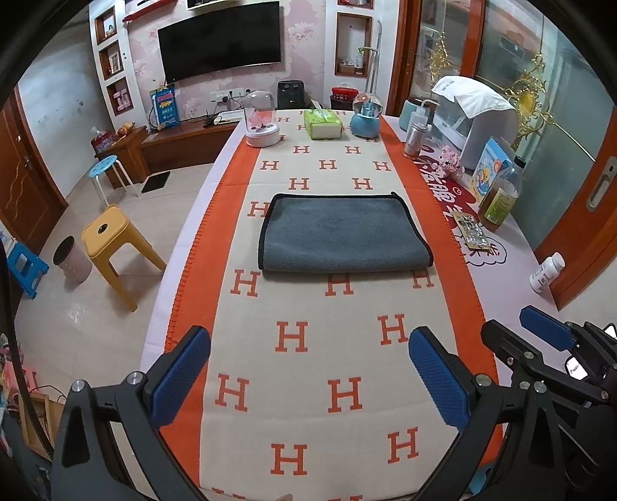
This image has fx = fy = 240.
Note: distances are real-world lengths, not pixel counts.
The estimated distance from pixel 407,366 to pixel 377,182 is 16.7 in.
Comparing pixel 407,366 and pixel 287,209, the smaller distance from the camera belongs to pixel 407,366.
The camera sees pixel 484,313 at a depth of 13.2 in.
